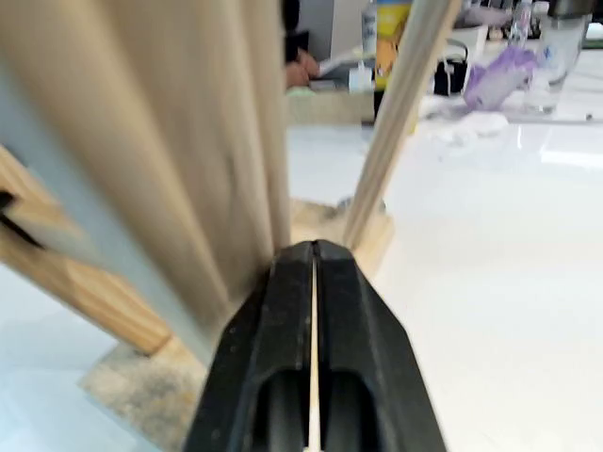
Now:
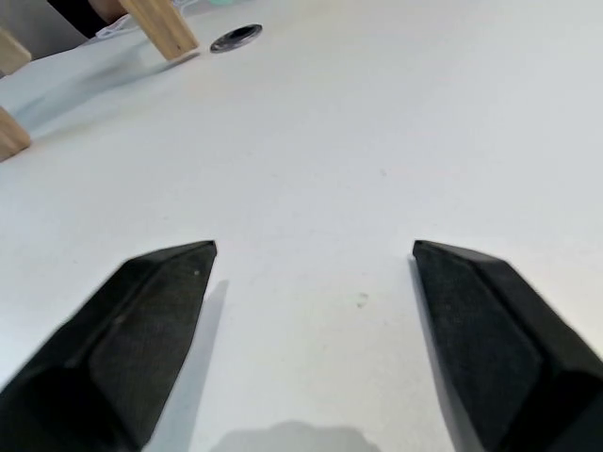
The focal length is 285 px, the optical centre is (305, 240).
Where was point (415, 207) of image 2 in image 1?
out of view
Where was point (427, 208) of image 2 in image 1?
out of view
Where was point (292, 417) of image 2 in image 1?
out of view
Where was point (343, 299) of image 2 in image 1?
out of view
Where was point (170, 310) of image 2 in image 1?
on the gripper
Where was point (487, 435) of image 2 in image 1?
on the gripper
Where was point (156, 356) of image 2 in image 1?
on the gripper
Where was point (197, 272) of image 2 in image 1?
on the gripper
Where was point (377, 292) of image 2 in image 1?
out of view
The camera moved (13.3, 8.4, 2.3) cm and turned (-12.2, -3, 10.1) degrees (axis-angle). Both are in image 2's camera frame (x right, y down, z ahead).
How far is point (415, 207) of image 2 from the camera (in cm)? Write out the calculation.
Same point in image 1: out of view, so can't triangulate
Estimated depth ≈ 11.7 cm
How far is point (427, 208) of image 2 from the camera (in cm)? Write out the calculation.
Same point in image 1: out of view, so can't triangulate
Estimated depth ≈ 11.5 cm
